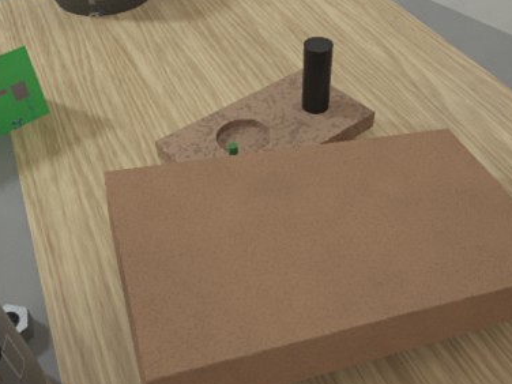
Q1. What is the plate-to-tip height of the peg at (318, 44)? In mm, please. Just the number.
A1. 49

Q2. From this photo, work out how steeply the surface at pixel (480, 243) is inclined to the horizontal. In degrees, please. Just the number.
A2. 8

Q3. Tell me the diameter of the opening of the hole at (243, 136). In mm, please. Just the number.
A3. 36

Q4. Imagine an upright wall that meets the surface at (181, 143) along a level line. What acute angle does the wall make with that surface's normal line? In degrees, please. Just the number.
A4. 0

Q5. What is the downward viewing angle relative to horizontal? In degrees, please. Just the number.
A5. 46

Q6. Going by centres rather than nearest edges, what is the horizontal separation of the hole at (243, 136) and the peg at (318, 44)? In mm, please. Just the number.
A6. 58

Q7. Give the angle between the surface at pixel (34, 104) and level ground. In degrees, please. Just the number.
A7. 90

